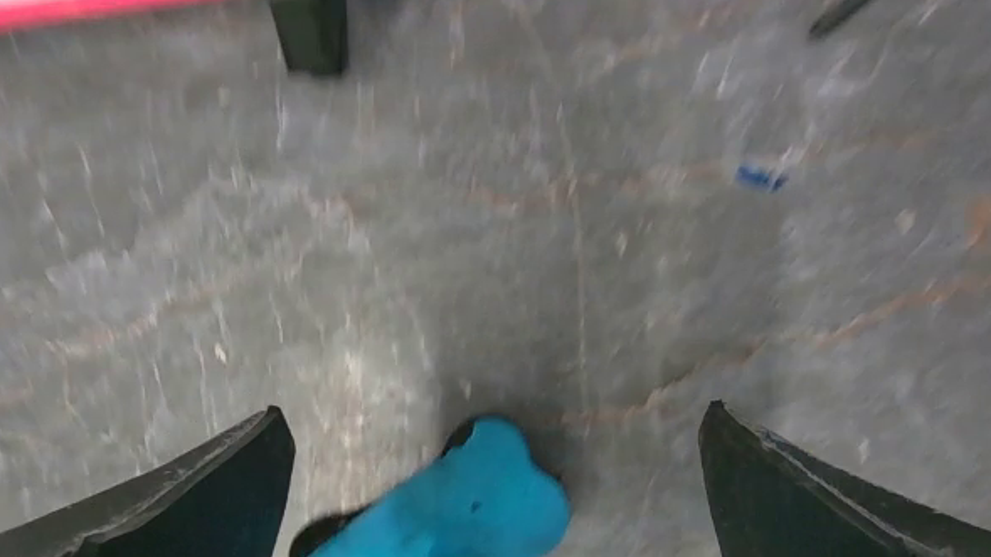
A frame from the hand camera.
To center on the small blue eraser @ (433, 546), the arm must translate left.
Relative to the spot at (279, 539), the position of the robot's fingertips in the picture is higher.
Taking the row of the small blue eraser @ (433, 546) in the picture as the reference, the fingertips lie above it.
